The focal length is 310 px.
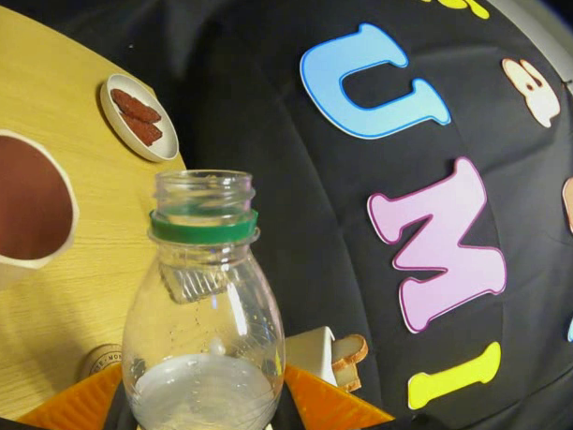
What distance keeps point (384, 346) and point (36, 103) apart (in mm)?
840

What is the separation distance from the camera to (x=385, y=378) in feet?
2.076

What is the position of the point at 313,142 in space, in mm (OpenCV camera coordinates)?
(64, -179, 655)

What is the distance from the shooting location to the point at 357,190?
0.642 metres

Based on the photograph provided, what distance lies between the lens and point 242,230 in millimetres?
88

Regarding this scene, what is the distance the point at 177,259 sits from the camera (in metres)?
0.083

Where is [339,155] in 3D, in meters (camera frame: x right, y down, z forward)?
(0.118, -0.144, 0.647)

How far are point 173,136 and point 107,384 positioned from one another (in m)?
0.621

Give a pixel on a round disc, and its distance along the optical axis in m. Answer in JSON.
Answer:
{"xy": [99, 357], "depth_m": 0.209}

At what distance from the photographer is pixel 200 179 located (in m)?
0.082

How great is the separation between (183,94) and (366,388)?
38.38 inches

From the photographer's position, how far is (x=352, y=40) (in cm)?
64.3

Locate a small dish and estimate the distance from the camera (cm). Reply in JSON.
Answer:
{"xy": [139, 117], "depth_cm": 50.3}

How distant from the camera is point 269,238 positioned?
2.182 ft

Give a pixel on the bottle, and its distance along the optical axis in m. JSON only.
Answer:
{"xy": [203, 330], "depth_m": 0.083}

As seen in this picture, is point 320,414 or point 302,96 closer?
point 320,414

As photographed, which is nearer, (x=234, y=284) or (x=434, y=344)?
(x=234, y=284)

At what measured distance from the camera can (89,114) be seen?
394mm

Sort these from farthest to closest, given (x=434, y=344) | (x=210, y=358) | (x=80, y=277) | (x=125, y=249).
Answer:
1. (x=434, y=344)
2. (x=125, y=249)
3. (x=80, y=277)
4. (x=210, y=358)

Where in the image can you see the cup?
(1,213)

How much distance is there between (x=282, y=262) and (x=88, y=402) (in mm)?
593
